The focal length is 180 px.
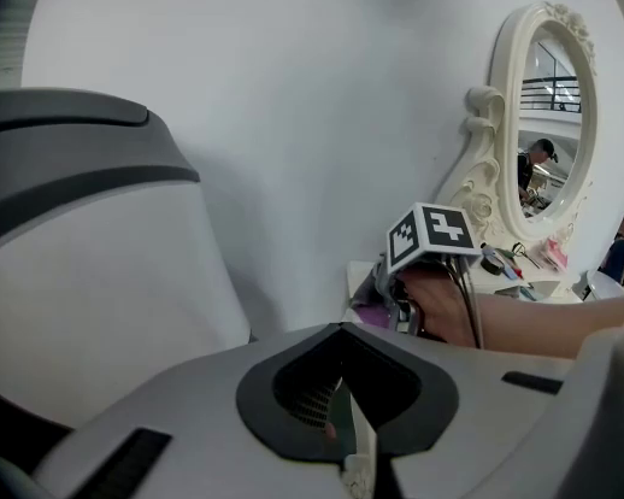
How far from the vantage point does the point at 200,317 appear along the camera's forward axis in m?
0.158

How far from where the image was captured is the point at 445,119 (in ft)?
0.762

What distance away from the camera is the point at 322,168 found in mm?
310

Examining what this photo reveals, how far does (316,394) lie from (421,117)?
395 millimetres

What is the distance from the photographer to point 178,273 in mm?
130

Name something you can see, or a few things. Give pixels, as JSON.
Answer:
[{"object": "framed mirror", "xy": [548, 124]}]

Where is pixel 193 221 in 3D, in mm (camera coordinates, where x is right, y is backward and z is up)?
(-111, -157, 25)

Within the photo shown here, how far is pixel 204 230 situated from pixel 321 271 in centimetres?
29.7

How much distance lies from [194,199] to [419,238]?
0.218 metres

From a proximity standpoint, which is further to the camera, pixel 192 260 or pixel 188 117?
pixel 188 117

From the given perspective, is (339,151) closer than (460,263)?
No

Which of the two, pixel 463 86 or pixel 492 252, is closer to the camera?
pixel 463 86

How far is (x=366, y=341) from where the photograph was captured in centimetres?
8.3

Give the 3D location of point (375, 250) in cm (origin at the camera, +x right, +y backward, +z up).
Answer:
(14.3, -39.7, -0.2)

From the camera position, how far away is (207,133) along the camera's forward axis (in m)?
0.285

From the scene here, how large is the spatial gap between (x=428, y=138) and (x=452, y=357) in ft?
1.166

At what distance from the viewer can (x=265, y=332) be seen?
586mm

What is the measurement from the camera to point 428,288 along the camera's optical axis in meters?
0.174
